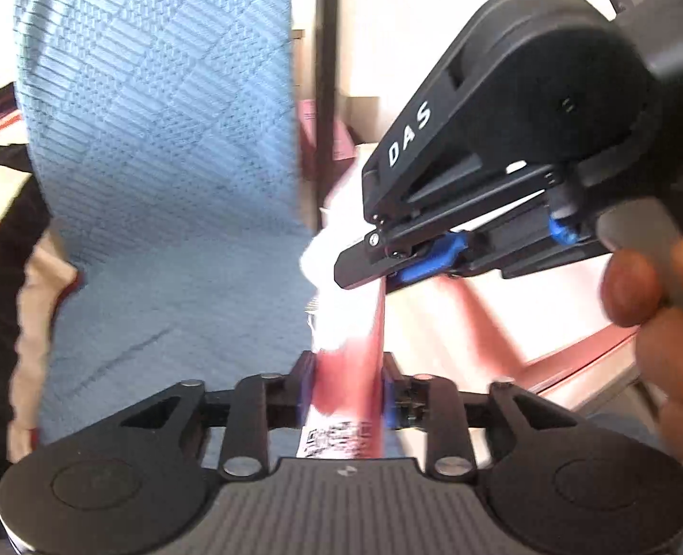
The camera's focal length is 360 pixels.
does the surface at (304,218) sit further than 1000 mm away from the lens no
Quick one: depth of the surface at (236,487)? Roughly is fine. roughly 54 mm
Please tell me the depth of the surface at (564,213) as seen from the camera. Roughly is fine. roughly 85 mm
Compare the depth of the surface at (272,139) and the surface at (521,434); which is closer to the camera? the surface at (521,434)
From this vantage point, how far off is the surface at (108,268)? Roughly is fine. roughly 430 mm
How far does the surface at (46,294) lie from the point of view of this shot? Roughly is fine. roughly 368 mm
